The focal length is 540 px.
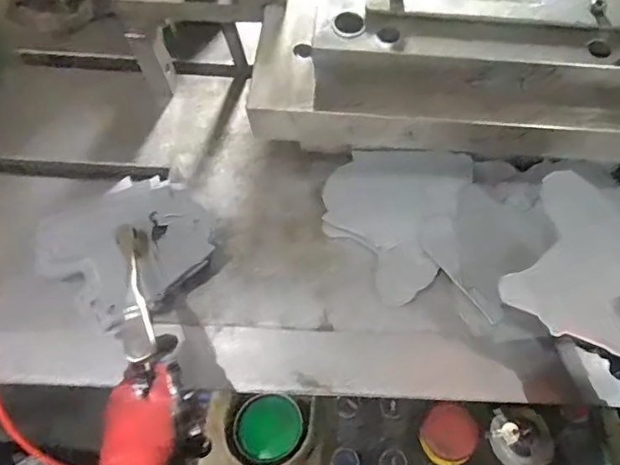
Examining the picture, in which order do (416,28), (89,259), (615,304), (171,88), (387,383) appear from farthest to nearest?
(171,88)
(89,259)
(387,383)
(416,28)
(615,304)

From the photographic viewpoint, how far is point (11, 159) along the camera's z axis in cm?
67.3

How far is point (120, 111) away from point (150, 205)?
0.17 meters

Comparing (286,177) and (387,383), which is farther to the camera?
(286,177)

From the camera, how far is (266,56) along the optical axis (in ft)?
1.74

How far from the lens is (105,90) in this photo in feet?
2.35

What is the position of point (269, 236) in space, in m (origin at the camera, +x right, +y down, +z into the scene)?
(-0.042, 0.004, 0.607)

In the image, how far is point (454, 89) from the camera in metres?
0.49

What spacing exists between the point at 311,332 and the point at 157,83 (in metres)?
0.36

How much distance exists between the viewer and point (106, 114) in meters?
0.70

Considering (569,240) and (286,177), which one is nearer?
(569,240)

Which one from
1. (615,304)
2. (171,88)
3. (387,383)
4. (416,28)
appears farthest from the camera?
(171,88)

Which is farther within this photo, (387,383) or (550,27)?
(387,383)

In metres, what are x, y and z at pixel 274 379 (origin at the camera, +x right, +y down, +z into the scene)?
(-0.032, 0.144, 0.541)

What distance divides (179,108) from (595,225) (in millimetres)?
502

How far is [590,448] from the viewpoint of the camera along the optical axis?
0.57 meters

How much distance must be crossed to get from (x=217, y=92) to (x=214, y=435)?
1.332 ft

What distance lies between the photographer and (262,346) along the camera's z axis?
0.56 metres

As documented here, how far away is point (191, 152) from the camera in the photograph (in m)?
0.66

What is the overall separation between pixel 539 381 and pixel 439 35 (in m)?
0.35

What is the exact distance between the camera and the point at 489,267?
0.54m

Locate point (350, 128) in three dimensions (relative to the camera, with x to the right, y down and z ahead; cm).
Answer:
(4.0, -9.8, 50.7)

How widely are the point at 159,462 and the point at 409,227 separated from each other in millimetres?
321
